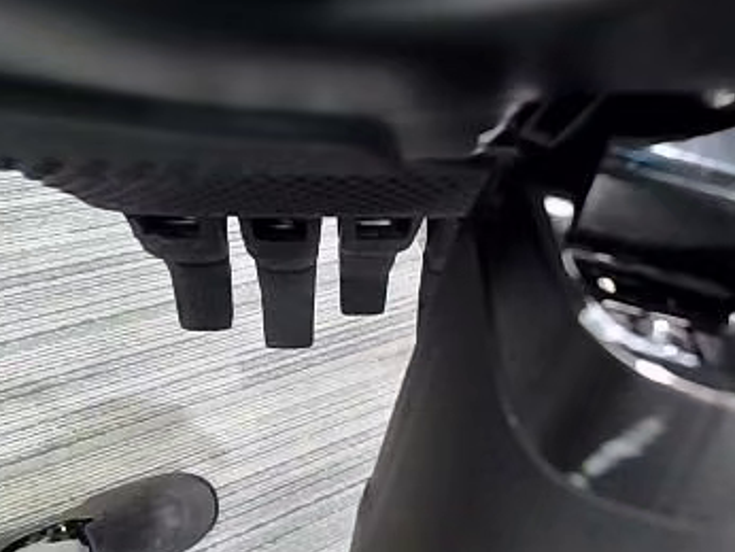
Q: Less than 2 inches from the camera: is that where the point at 515,345 is?
A: no
Q: The point at 606,340 and the point at 515,345: distance?
A: Approximately 0.4 inches.
Q: Quick sanity check: the point at 727,527 more than 1 inch out from the camera?
A: yes
